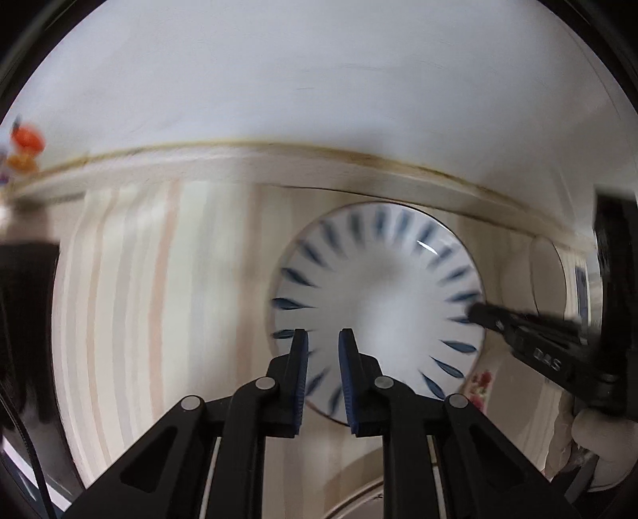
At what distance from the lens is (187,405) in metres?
0.063

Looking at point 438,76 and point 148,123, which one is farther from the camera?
point 148,123

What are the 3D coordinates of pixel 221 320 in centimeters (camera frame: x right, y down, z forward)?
(-8.3, 4.1, 18.7)

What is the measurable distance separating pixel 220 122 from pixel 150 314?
0.176 m

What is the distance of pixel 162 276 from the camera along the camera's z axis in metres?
0.184

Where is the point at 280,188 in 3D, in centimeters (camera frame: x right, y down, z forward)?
(-3.9, -7.7, 21.9)

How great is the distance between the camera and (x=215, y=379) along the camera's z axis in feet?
0.579

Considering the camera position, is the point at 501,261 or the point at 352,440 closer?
the point at 352,440

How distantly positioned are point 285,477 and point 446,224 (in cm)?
30.9

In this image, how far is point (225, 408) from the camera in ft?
0.224

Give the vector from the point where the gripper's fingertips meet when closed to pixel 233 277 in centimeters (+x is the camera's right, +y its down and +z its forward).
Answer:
(-7.4, -2.9, 6.5)

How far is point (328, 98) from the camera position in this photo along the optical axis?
0.147m

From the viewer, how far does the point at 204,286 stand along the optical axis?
18.9cm

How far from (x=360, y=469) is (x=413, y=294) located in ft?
0.608

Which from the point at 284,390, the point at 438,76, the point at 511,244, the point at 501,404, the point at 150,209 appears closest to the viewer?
the point at 284,390

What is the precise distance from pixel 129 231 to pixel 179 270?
0.245 feet

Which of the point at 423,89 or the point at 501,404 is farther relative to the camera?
the point at 501,404

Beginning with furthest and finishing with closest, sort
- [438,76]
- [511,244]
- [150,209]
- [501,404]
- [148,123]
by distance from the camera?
[511,244], [501,404], [150,209], [148,123], [438,76]

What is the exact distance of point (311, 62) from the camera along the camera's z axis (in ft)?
0.370

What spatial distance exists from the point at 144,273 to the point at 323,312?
17.1 cm

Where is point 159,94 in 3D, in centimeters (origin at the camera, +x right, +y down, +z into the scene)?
(-12.4, -13.5, 11.8)

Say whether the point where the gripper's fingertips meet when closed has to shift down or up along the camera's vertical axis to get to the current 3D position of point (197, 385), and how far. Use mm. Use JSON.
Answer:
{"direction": "down", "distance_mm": 63}

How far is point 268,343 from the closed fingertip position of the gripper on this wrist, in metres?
0.078

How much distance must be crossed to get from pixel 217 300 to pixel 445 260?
0.211 meters

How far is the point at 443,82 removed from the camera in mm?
114

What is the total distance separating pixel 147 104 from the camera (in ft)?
0.408

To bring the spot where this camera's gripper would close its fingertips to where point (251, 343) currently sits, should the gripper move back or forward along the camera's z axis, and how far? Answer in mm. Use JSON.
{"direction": "forward", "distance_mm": 58}
